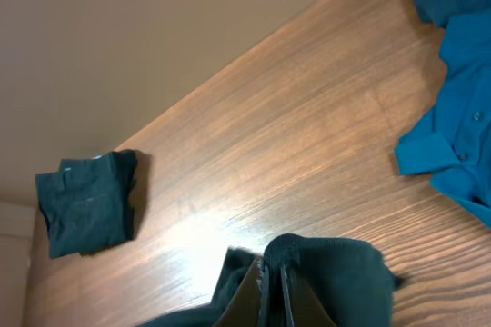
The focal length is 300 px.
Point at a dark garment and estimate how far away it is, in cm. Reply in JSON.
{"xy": [84, 191], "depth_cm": 74.9}
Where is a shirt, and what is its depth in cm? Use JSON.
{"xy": [489, 140], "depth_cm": 38.4}
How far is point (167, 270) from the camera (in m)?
0.63
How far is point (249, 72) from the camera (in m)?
0.71
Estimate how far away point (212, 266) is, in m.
0.58
